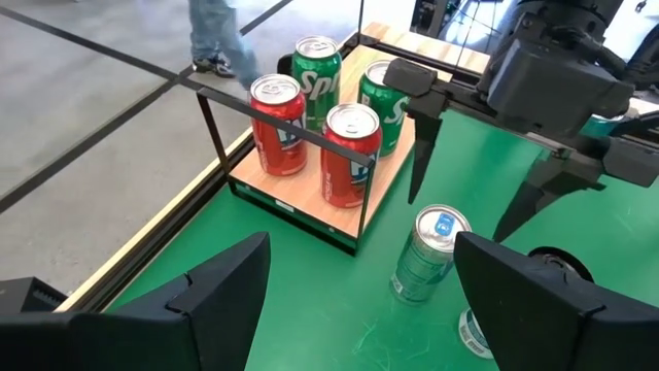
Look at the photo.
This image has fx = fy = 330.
Query: At a 3.4 cm opening, is the silver lid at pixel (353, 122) narrow enough for the gripper fingers?
Result: nope
Query: Along the camera's axes, how far is it from the green Sprite can at pixel (385, 99) to the silver lid at pixel (353, 122) in each of left/right, up/down and forward/back?
Result: left 4.1 cm, then down 3.7 cm, then back 4.8 cm
